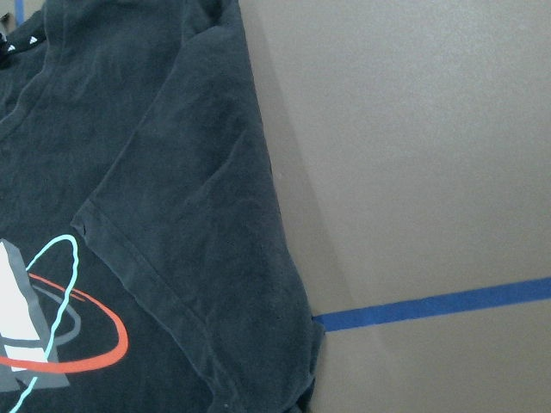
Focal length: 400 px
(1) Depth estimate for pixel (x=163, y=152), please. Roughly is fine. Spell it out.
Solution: two hundred sixty millimetres
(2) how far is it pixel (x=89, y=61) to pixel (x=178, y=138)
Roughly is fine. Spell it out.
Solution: one hundred fourteen millimetres
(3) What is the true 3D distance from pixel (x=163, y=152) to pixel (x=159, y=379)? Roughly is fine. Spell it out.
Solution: one hundred forty-three millimetres
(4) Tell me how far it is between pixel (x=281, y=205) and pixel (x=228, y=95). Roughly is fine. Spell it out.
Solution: seventy-four millimetres
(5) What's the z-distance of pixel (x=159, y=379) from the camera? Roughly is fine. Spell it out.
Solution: two hundred forty-six millimetres
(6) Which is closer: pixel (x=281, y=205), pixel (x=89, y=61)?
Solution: pixel (x=281, y=205)
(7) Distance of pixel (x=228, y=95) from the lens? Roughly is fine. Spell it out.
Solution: two hundred forty-two millimetres
